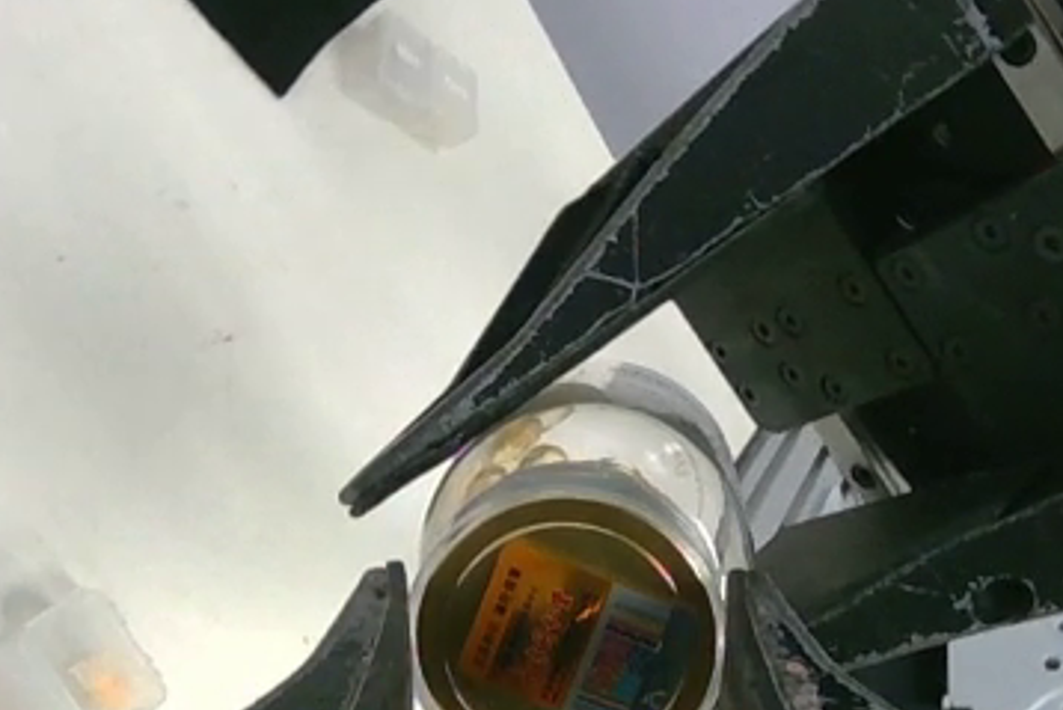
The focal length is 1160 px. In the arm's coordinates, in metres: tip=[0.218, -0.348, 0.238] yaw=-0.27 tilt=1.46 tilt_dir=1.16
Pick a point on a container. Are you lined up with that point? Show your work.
Container: pixel (586, 533)
Where the gripper would land, going straight down: (575, 593)
Error right in the picture ≈ -0.010 m
Error up in the picture ≈ 0.001 m
Picture right, in the arm's axes = (cos(yaw), sin(yaw)) = (cos(-0.27), sin(-0.27)) = (0.964, -0.267)
Picture up, in the arm's axes = (-sin(yaw), cos(yaw)) = (0.267, 0.964)
Move = error right × picture right + error up × picture up = -0.010 × (0.964, -0.267) + 0.001 × (0.267, 0.964) = (-0.009, 0.004) m
New position = tip + move = (0.218, -0.348) + (-0.009, 0.004) = (0.209, -0.344) m
Distance to move = √((-0.009)² + 0.004²) = 0.010 m
Lined up (within 0.02 m)? 0.010 < 0.02, so yes
